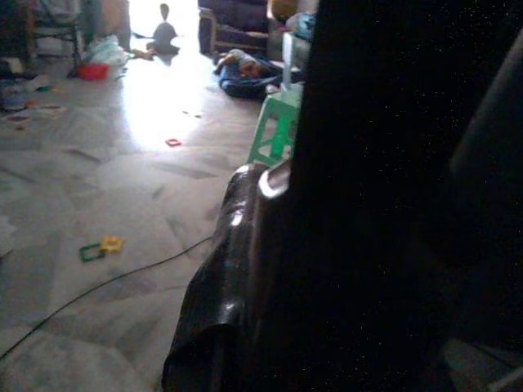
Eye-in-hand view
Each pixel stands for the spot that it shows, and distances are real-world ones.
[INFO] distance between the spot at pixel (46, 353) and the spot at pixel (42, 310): 13 cm
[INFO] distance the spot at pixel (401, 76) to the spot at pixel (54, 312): 115 cm
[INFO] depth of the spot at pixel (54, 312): 95 cm
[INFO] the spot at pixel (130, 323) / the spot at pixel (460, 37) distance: 108 cm
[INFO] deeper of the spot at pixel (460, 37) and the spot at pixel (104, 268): The spot at pixel (104, 268)
